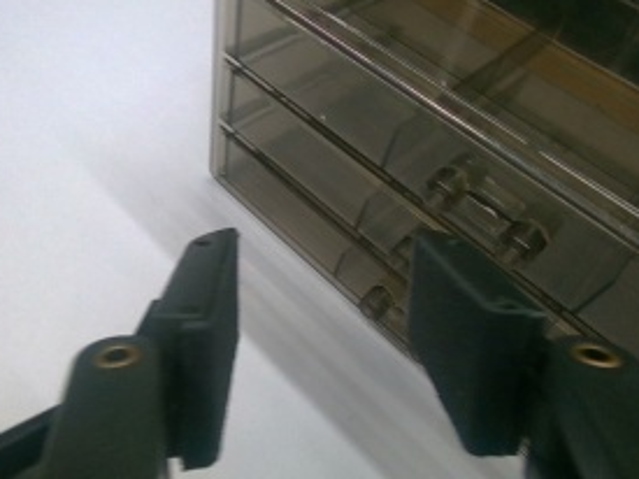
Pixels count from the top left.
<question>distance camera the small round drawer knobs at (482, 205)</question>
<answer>The small round drawer knobs at (482, 205) sits about 14.8 cm away.</answer>
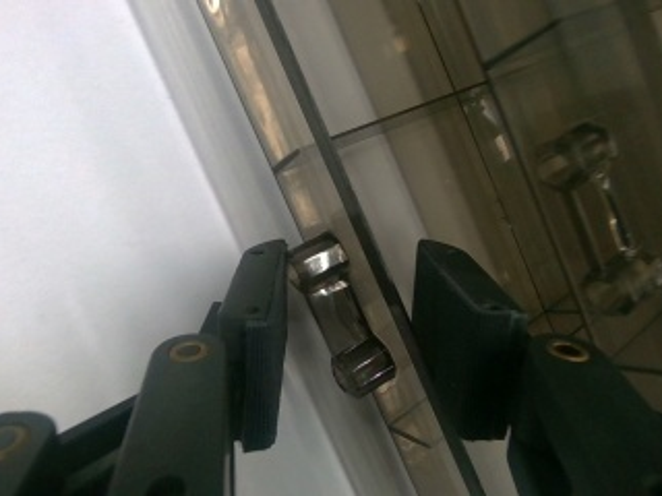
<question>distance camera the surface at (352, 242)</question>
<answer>The surface at (352, 242) sits about 9.8 cm away.</answer>
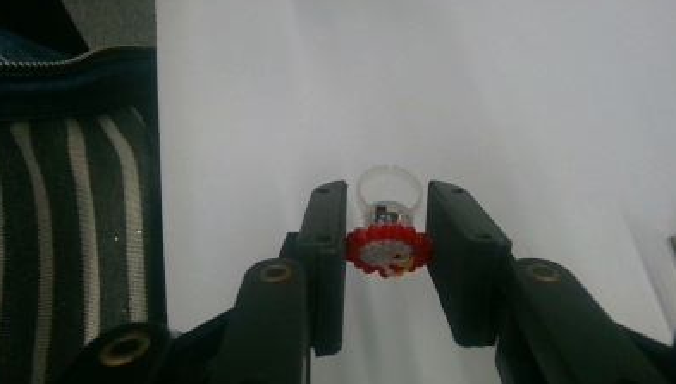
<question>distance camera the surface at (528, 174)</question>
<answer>The surface at (528, 174) sits about 15.5 cm away.</answer>
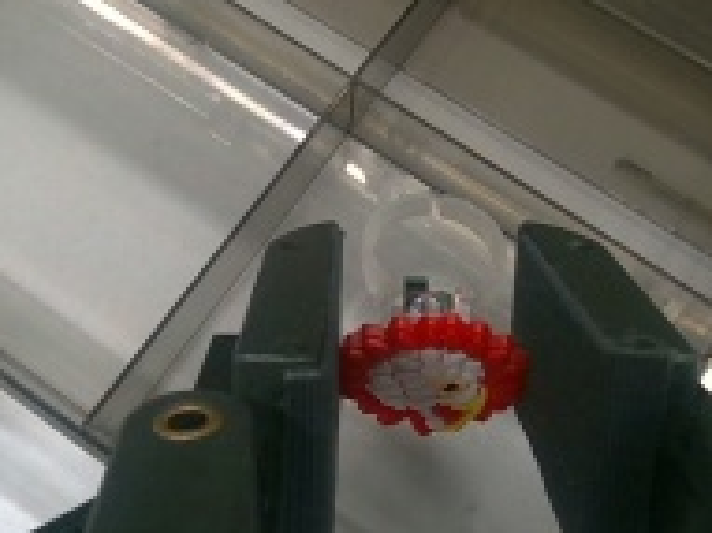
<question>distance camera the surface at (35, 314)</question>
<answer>The surface at (35, 314) sits about 12.8 cm away.</answer>
